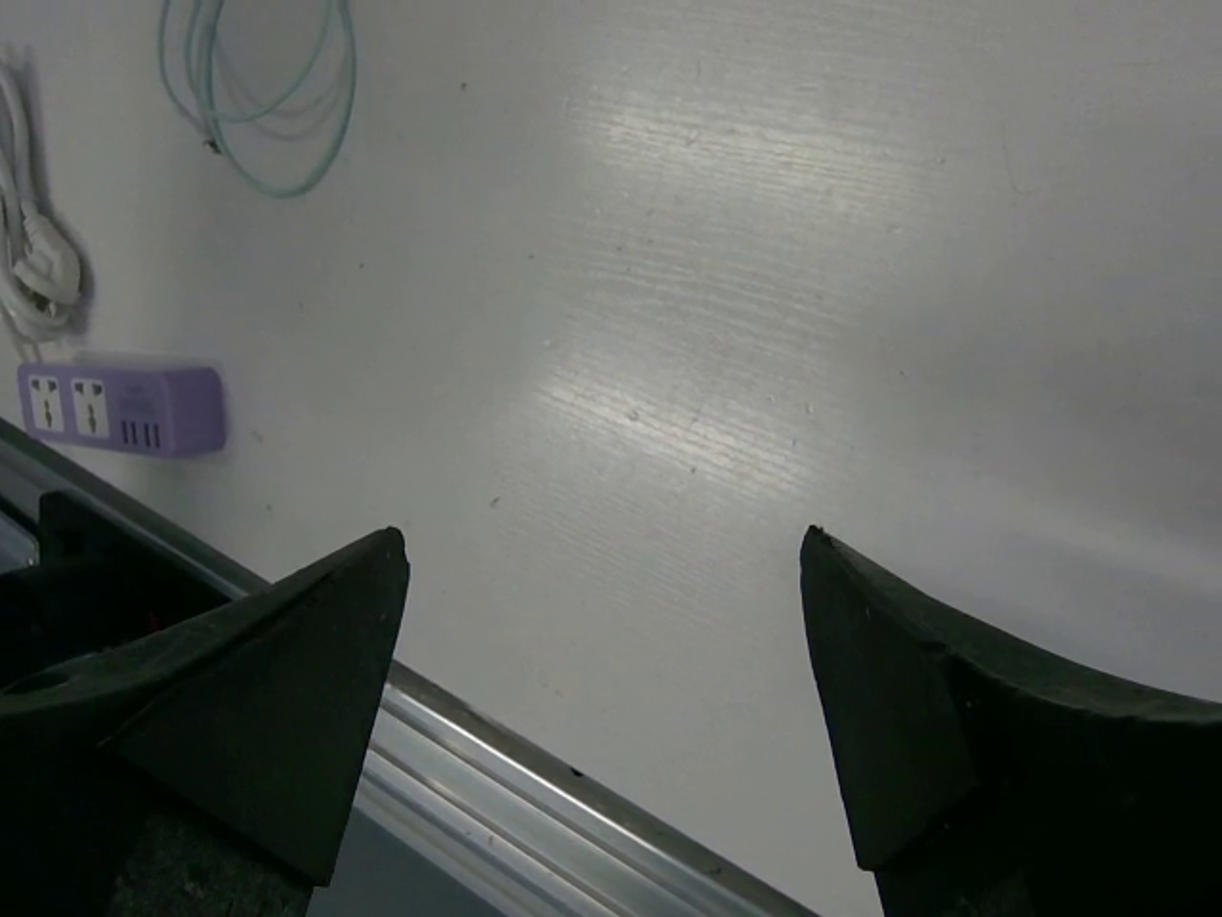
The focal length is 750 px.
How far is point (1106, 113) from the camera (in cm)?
21.5
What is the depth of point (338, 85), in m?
0.347
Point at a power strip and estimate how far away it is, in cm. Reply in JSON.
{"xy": [163, 411], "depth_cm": 40.4}
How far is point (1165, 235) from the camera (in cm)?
21.3
